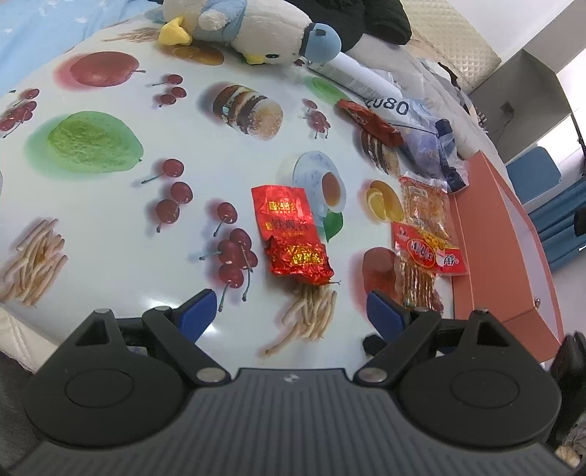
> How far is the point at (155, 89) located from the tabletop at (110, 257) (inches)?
7.8
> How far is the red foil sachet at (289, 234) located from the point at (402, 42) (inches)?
27.5
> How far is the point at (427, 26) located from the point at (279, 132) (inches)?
73.7
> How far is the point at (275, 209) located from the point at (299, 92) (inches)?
9.5
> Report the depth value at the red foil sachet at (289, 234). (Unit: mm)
231
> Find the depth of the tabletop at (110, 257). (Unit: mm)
148
